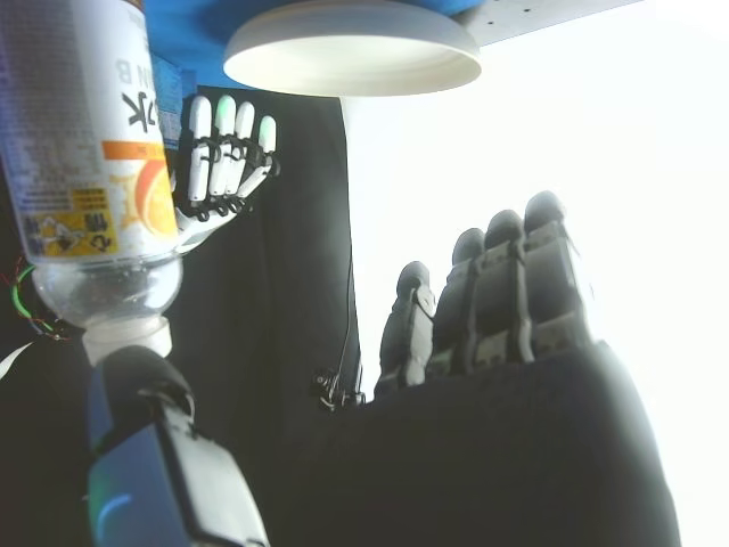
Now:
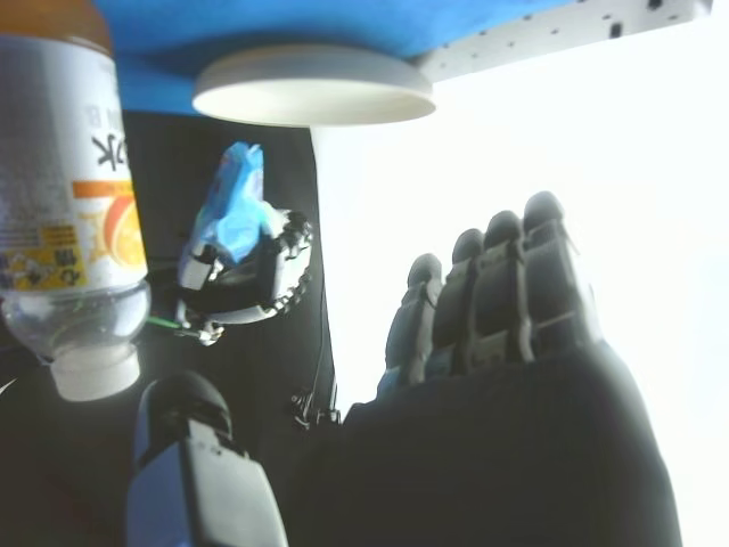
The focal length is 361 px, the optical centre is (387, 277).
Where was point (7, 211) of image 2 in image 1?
[36, 172]
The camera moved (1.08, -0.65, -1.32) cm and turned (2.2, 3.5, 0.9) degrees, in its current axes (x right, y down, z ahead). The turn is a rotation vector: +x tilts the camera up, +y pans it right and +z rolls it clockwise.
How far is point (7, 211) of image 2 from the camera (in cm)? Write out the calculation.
In image 1: (36, 172)
Lens distortion: too large to triangulate
Depth by eye: about 13.6 cm
